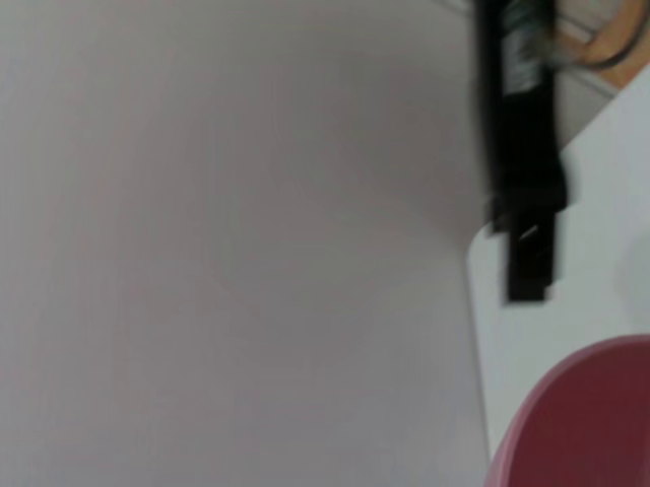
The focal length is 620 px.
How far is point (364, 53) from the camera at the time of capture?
742mm

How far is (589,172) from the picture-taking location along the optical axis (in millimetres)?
525

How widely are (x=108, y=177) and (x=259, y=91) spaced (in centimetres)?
19.6

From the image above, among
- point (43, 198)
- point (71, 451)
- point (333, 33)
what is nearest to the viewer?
point (71, 451)

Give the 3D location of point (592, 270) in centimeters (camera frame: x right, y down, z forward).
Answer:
(21.0, 1.9, 47.8)

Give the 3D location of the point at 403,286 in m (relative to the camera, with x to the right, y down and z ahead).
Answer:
(0.083, 0.040, 0.604)

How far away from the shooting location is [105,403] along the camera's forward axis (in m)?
0.420

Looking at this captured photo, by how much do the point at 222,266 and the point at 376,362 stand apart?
0.155 metres

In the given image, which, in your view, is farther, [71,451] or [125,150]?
[125,150]

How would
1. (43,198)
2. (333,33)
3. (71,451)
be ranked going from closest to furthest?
(71,451) → (43,198) → (333,33)

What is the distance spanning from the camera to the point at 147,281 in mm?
483

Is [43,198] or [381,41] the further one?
[381,41]

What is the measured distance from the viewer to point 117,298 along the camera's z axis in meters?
0.464

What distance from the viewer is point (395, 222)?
2.132 feet

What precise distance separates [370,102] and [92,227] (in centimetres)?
35.1

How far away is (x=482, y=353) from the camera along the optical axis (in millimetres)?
574

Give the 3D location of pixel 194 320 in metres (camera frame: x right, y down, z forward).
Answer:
(-0.095, 0.057, 0.477)

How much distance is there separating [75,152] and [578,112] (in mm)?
568

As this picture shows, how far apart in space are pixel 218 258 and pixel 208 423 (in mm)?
144

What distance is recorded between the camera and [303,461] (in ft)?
1.450

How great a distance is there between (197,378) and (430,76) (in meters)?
0.497

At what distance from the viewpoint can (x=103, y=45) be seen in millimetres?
612

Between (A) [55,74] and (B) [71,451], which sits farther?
(A) [55,74]
